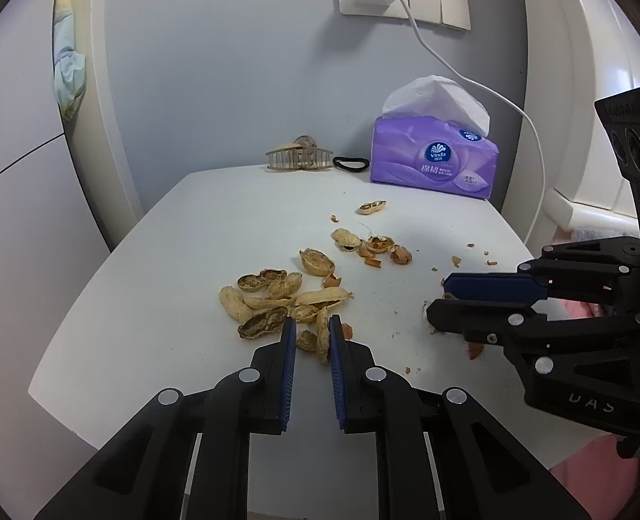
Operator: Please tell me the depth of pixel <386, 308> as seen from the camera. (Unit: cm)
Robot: Close to 14.0 cm.
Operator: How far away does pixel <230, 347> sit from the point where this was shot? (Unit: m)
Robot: The depth is 0.123 m.
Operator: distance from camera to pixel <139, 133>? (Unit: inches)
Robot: 11.3 in, roughly.
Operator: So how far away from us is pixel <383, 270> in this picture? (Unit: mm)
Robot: Maybe 164 mm.
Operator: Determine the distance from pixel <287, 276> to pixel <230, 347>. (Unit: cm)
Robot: I get 5.5 cm.
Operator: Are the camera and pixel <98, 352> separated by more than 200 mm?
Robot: No.
